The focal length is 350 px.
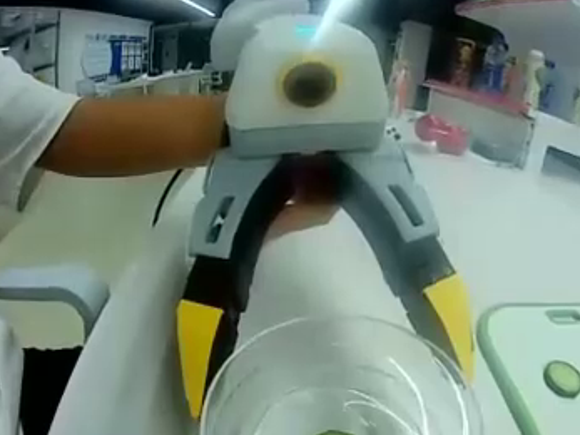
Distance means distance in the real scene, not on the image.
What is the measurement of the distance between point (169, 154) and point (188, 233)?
0.301 feet

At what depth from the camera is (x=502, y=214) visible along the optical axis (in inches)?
17.23

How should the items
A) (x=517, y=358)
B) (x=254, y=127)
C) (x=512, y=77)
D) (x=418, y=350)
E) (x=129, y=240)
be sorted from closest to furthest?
(x=418, y=350)
(x=254, y=127)
(x=517, y=358)
(x=512, y=77)
(x=129, y=240)

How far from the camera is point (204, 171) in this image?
520 mm

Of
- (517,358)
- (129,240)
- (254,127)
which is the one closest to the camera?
(254,127)

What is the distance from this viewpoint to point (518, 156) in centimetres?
76.2

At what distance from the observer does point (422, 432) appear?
0.377ft

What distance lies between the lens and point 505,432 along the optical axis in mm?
141

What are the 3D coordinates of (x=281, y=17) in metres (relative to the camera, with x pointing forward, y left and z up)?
(0.146, 0.008, 0.094)

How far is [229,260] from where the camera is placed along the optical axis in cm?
15.2

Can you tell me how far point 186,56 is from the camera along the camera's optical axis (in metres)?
6.397

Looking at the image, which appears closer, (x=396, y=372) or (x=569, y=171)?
(x=396, y=372)

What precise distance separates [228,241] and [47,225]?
2.812 m

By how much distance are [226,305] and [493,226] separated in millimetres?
383

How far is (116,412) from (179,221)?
9.12 inches

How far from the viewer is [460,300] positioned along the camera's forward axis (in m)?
0.135

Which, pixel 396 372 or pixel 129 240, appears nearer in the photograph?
pixel 396 372

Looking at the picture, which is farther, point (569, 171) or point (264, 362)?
point (569, 171)

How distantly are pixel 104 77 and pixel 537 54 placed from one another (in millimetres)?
6869

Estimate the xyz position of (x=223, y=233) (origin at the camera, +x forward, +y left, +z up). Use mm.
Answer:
(158, 30, -6)

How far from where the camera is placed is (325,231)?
1.150ft

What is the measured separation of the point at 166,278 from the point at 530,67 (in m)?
0.971

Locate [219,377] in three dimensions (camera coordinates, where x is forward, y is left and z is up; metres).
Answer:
(0.130, 0.030, -0.062)
